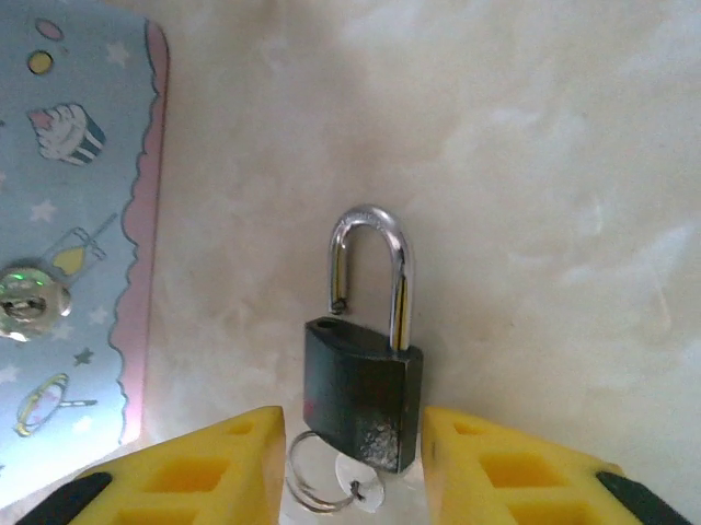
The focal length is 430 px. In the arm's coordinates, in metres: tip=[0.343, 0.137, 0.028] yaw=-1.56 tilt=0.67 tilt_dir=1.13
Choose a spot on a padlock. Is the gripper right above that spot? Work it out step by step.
Padlock: at (362, 394)
Going straight down, the gripper lands at: (365, 420)
Gap right in the image ≈ -0.001 m
Gap up in the image ≈ 0.006 m
Image right, in the arm's axes = (cos(yaw), sin(yaw)) = (cos(-1.56), sin(-1.56)) = (0.011, -1.000)
Image up, in the arm's axes = (-sin(yaw), cos(yaw)) = (1.000, 0.011)
Move = gap right × image right + gap up × image up = -0.001 × (0.011, -1.000) + 0.006 × (1.000, 0.011) = (0.006, 0.001) m
New position = tip + move = (0.343, 0.137) + (0.006, 0.001) = (0.349, 0.138) m
Length of the move = √(0.006² + 0.001²) = 0.006 m
Lined up (within 0.02 m)? 0.006 < 0.02, so yes
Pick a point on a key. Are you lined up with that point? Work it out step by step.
Key: at (358, 489)
Going straight down, the gripper lands at: (365, 420)
Gap right in the image ≈ -0.011 m
Gap up in the image ≈ -0.031 m
Image right, in the arm's axes = (cos(yaw), sin(yaw)) = (cos(-1.56), sin(-1.56)) = (0.011, -1.000)
Image up, in the arm's axes = (-sin(yaw), cos(yaw)) = (1.000, 0.011)
Move = gap right × image right + gap up × image up = -0.011 × (0.011, -1.000) + (-0.031) × (1.000, 0.011) = (-0.031, 0.011) m
New position = tip + move = (0.343, 0.137) + (-0.031, 0.011) = (0.312, 0.148) m
Length of the move = √((-0.031)² + 0.011²) = 0.033 m
Lined up (within 0.02 m)? 0.033 ≥ 0.02, so no
